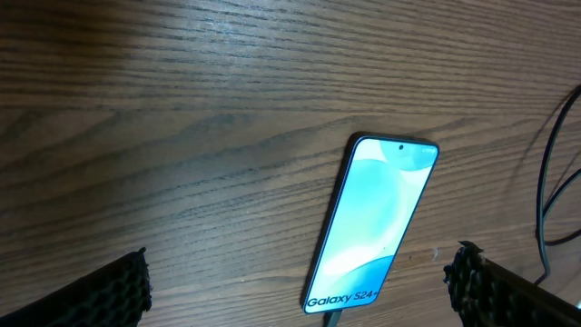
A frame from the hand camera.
[request] Which one's nearer, the spot at (x=489, y=53) or the spot at (x=208, y=149)?
[reply] The spot at (x=208, y=149)
[request] Find the distance between the spot at (x=318, y=24) and the spot at (x=467, y=95).
[reply] 13.2 cm
[request] Could you estimate how far the spot at (x=467, y=95) is from the camera?
[reply] 21.4 cm
